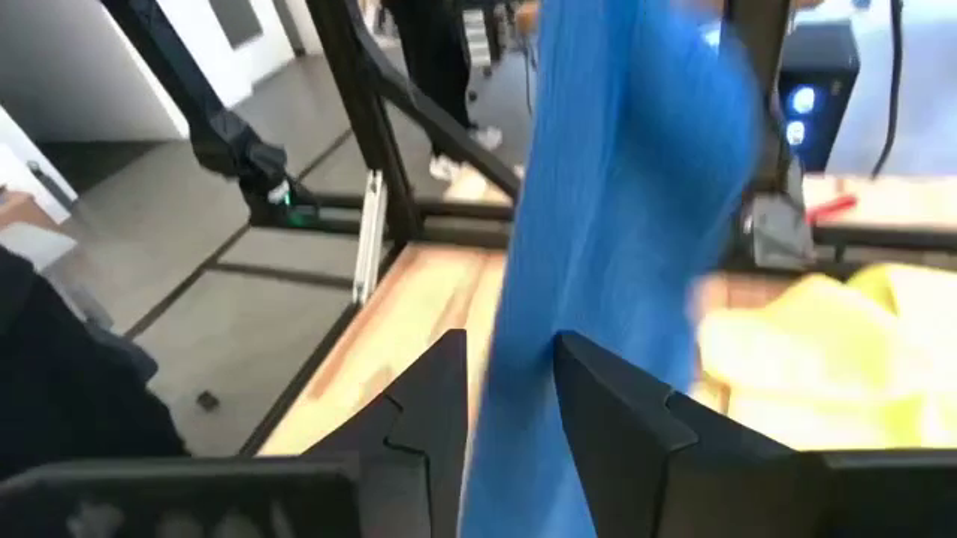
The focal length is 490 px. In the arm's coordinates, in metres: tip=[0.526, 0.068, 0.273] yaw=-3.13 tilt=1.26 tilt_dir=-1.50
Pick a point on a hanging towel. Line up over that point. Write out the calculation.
Hanging towel: pixel (598, 180)
Where the gripper would land: (523, 351)
Offset right in the image ≈ 0.020 m
Offset up in the image ≈ 0.011 m
Image right, in the arm's axes = (cos(yaw), sin(yaw)) = (cos(-3.13), sin(-3.13)) = (-1.000, -0.012)
Image up, in the arm's axes = (-sin(yaw), cos(yaw)) = (0.012, -1.000)
Move = offset right × image right + offset up × image up = 0.020 × (-1.000, -0.012) + 0.011 × (0.012, -1.000) = (-0.020, -0.011) m
Target = tip + move = (0.526, 0.068) + (-0.020, -0.011) = (0.506, 0.057) m
Distance to move = √((-0.020)² + (-0.011)²) = 0.023 m
Lined up to begin with (within 0.02 m)? 0.023 ≥ 0.02, so no
